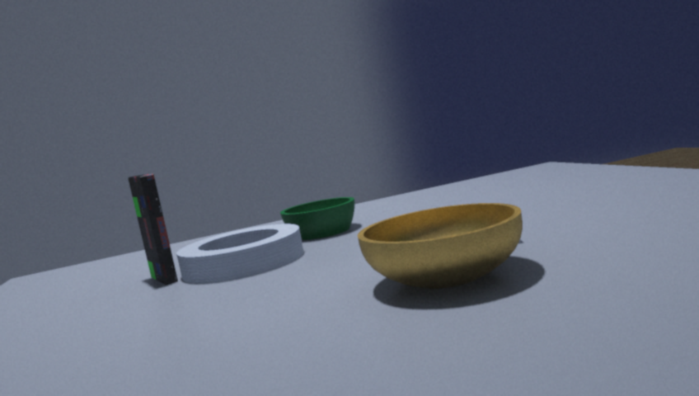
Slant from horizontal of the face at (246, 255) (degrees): 90
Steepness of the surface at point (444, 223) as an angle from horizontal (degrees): 77
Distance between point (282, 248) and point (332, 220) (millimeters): 99
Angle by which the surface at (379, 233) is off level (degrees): 85
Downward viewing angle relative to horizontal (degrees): 7
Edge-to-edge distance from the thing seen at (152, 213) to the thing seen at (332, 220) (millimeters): 127
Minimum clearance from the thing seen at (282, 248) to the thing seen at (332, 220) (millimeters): 16
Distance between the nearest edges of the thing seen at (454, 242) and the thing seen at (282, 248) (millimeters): 123
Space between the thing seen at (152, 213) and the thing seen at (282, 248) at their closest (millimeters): 4
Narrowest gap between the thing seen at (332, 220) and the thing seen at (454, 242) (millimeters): 173
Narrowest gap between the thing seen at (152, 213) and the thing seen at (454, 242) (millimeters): 208
